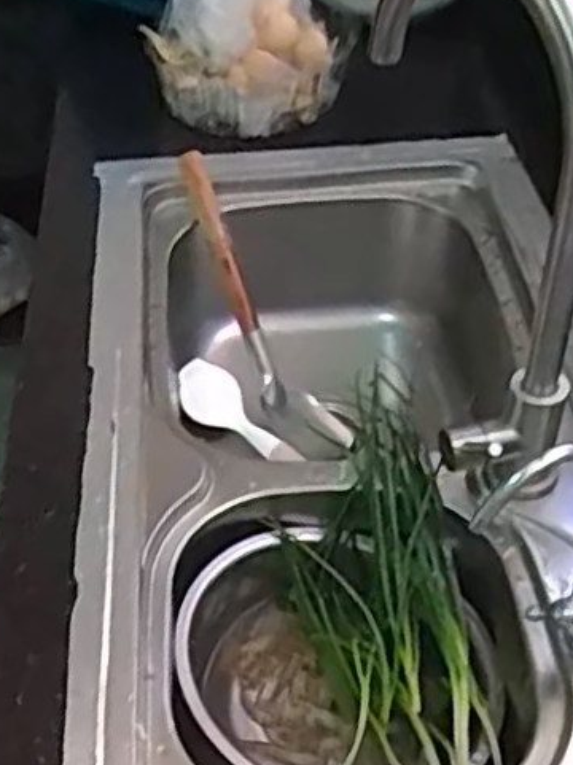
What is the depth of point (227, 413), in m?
1.01
